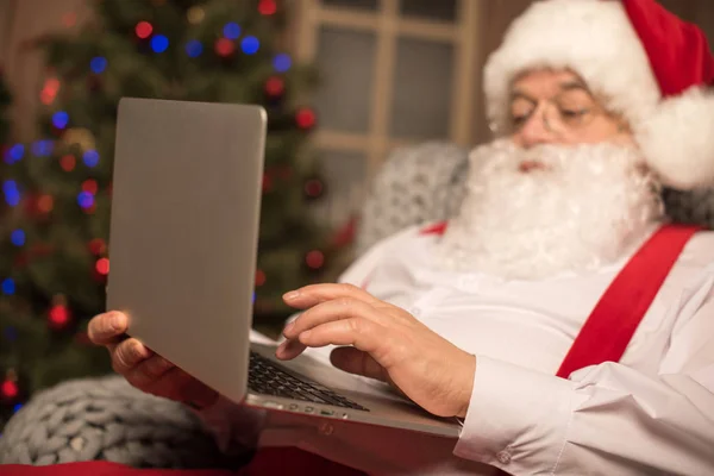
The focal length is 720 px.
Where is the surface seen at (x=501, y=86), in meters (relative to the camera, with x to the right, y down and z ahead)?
(0.32, -0.33, 1.57)

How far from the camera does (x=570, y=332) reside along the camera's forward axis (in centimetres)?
118

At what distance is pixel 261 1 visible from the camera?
2.48 m

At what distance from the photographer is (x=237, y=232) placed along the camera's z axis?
673 mm

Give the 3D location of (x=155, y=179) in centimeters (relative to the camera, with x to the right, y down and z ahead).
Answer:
(-25, -7, 88)

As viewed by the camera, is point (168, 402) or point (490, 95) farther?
point (490, 95)

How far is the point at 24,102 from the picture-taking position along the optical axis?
2.89 meters

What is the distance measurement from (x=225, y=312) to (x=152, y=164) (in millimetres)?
285

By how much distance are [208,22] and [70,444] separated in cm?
157

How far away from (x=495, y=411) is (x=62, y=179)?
1.81 meters

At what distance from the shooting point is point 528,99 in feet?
4.66

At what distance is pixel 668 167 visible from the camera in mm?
1313

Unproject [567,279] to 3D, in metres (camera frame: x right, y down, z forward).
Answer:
(0.37, 0.07, 1.27)

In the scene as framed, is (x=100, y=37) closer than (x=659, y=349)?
No

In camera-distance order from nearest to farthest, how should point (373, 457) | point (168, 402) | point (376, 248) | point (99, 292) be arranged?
point (373, 457) → point (168, 402) → point (376, 248) → point (99, 292)

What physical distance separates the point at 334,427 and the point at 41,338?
5.11 ft

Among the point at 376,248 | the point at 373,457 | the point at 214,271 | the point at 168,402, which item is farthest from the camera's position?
the point at 376,248

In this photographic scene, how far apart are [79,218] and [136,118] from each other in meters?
1.45

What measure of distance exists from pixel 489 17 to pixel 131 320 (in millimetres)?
2596

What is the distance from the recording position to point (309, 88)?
2438mm

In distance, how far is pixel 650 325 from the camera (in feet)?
3.70

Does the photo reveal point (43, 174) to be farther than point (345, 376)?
Yes

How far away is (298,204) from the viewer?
2400 millimetres
